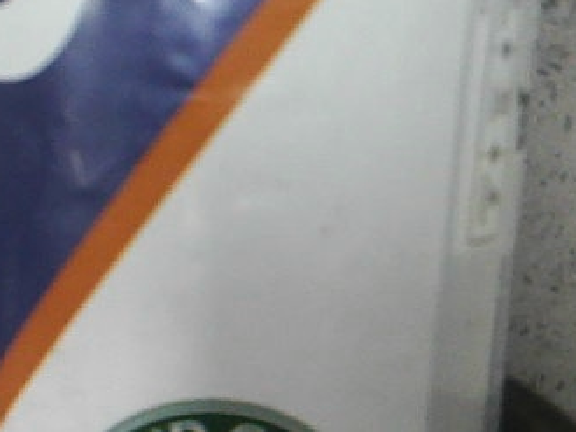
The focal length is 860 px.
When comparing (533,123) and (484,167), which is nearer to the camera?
(484,167)

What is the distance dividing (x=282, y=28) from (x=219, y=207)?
0.016m

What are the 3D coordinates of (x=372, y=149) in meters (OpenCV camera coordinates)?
(0.007, -0.006, 0.074)

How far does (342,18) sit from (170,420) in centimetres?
3.7

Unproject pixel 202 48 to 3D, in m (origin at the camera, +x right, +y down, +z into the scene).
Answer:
(-0.007, -0.014, 0.070)

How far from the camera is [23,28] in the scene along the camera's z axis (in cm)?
7.2

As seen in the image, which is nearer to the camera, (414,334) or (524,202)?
(414,334)

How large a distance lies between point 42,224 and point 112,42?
17mm

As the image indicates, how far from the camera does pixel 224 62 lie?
0.231ft

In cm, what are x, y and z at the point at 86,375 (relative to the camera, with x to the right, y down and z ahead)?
(-1.8, 1.4, 7.5)

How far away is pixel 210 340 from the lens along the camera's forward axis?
7.4cm

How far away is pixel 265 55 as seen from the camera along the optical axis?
71mm

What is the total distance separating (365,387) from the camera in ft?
0.257

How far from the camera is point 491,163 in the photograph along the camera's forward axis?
3.20 inches

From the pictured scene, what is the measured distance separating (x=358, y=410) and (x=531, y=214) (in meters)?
0.092

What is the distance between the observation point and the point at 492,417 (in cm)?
10.5

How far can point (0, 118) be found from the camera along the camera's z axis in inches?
2.92

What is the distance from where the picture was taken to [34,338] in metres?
0.076

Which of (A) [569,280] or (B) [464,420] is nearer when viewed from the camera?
(B) [464,420]

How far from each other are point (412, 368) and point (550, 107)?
91 millimetres
